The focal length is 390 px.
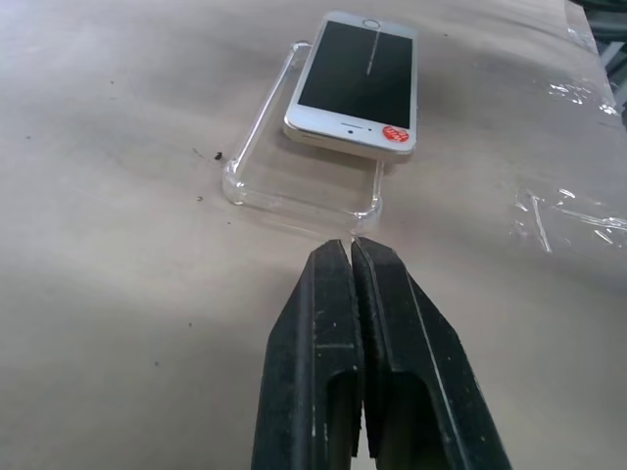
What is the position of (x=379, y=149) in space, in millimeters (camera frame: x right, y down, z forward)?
(26, -35, 154)

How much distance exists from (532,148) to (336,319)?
18.2 cm

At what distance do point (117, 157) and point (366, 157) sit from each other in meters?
0.096

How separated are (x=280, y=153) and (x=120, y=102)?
0.233 ft

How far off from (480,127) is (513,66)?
0.097 metres

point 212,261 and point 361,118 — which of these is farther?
point 361,118

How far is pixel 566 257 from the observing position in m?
0.151

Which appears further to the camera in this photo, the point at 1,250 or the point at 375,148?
the point at 375,148

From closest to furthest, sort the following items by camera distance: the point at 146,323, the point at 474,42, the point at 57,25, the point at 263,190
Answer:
the point at 146,323 < the point at 263,190 < the point at 57,25 < the point at 474,42

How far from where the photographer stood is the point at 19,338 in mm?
96

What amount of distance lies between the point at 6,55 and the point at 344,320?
0.651ft

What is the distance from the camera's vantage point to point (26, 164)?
13.2 cm

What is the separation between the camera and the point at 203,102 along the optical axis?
0.172m

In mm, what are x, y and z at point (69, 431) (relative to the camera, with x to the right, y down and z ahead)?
(-55, 44, 85)

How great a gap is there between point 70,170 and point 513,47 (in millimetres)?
299

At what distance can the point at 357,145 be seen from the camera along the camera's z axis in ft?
0.505

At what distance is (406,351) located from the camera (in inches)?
2.35

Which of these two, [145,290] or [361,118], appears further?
[361,118]

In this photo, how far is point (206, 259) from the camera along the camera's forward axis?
0.400 feet

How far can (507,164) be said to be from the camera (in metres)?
0.185

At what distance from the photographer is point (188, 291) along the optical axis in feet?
0.371

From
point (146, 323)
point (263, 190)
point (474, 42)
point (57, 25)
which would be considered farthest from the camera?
point (474, 42)

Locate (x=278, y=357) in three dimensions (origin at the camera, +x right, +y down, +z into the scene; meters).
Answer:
(-0.006, 0.019, 0.062)
